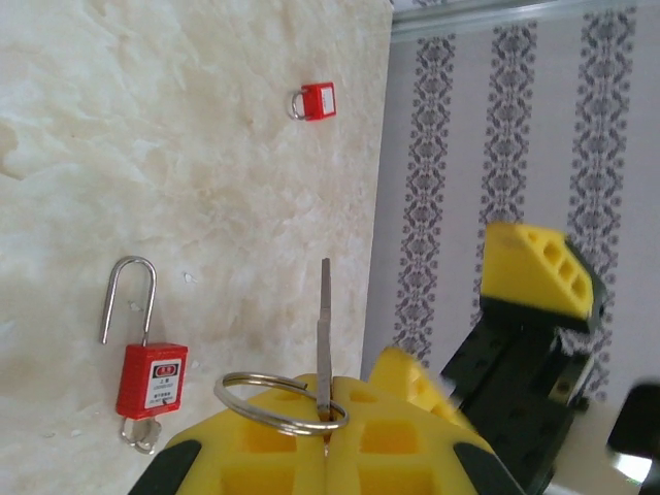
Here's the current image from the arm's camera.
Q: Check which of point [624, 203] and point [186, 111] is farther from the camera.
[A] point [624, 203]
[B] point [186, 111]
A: [A] point [624, 203]
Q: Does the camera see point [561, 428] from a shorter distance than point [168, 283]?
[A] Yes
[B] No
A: [A] Yes
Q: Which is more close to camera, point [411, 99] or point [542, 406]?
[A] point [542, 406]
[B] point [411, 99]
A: [A] point [542, 406]
